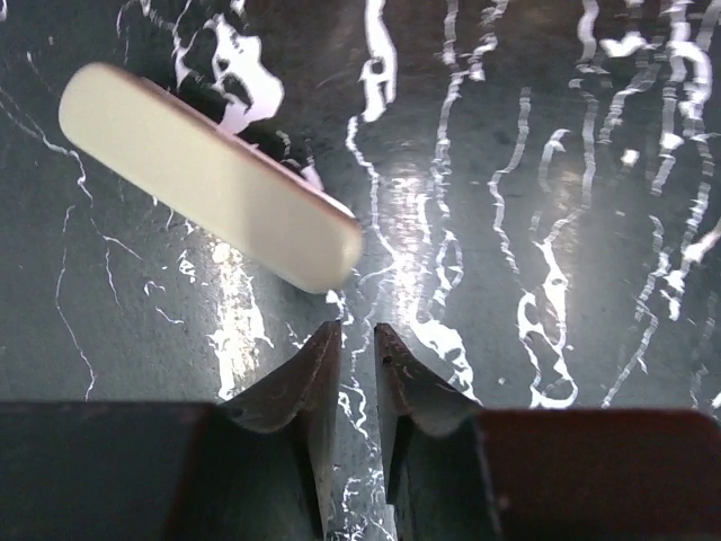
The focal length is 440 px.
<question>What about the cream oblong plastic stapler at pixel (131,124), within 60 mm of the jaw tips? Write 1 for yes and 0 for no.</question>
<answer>0</answer>
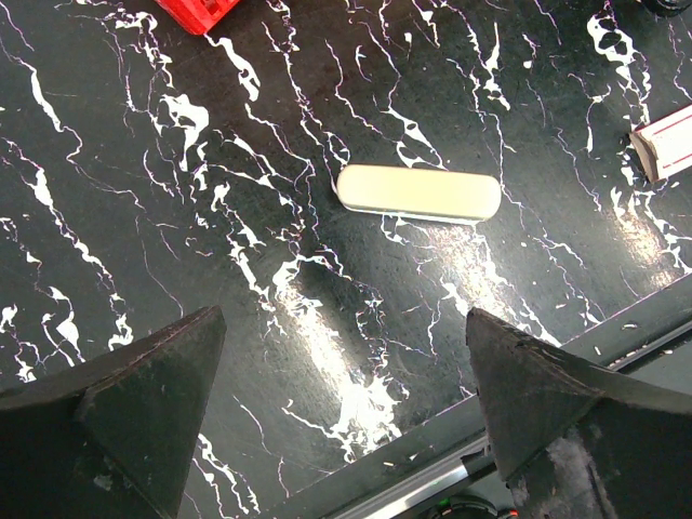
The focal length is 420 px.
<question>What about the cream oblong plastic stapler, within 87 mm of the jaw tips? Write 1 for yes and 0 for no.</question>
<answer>0</answer>
